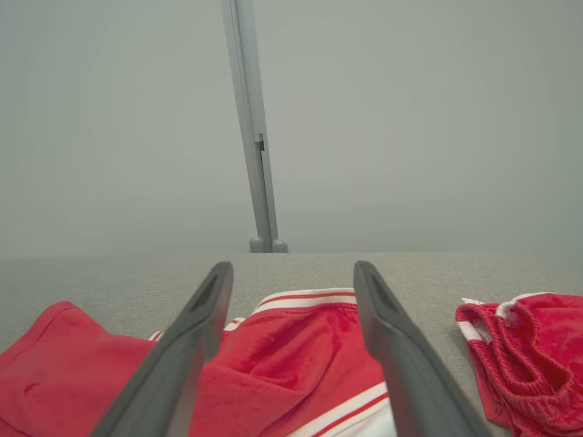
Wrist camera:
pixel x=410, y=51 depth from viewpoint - 590 mm.
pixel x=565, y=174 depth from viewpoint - 632 mm.
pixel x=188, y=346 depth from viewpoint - 69 mm.
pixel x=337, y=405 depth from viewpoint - 213 mm.
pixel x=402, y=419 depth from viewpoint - 64 mm.
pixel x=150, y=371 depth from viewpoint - 61 mm.
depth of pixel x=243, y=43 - 634 mm.
